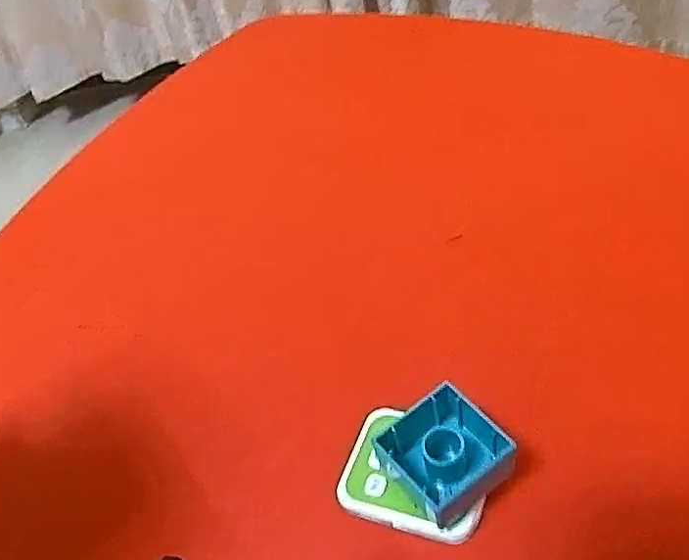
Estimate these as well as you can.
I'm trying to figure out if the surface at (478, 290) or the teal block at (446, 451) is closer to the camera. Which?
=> teal block at (446, 451)
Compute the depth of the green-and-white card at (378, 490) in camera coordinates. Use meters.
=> 0.185
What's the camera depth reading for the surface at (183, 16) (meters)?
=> 1.217
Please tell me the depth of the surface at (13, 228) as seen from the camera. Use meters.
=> 0.373
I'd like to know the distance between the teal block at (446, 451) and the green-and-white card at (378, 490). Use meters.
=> 0.029
